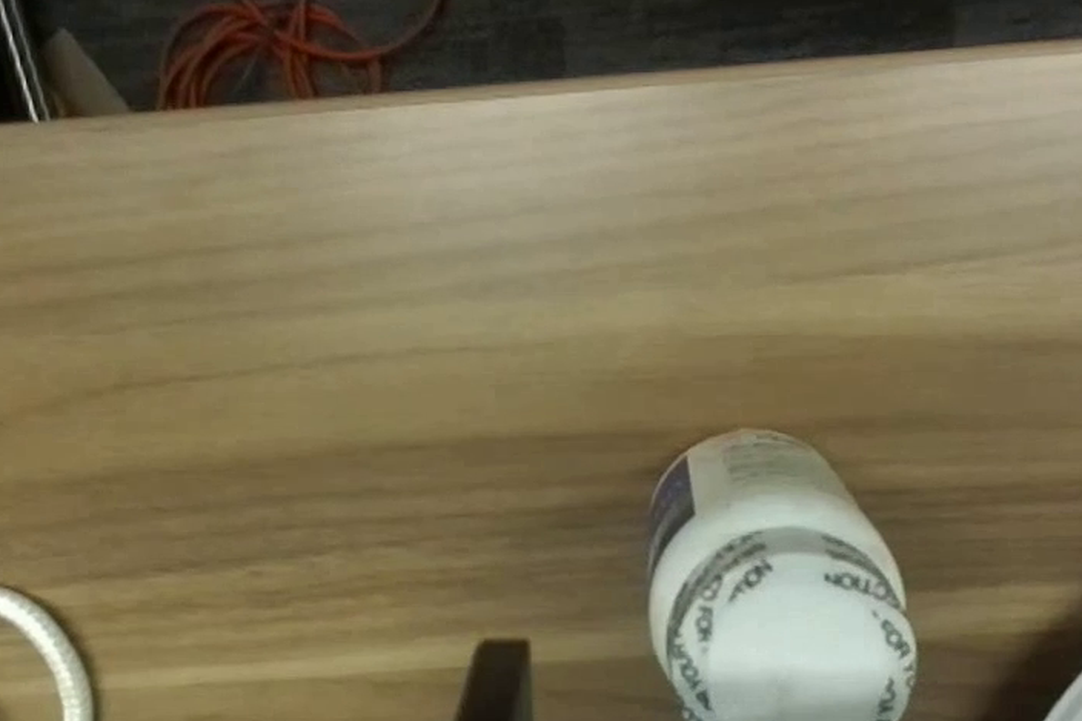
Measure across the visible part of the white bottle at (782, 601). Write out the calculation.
True size ≈ 4.3 cm
Opposite edges: (652, 645), (895, 564)
Apparent size = sqrt((895 - 652)^2 + (645 - 564)^2) = 256 px
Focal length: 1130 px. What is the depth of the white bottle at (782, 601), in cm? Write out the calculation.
Distance = focal length * true size / apparent size = 1130 * 4.3 / 256 = 19.0 cm
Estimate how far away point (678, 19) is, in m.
1.230
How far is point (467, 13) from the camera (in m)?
1.235
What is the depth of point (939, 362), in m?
0.250
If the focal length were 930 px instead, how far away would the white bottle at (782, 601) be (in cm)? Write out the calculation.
Distance = focal length * true size / apparent size = 930 * 4.3 / 256 = 15.6 cm
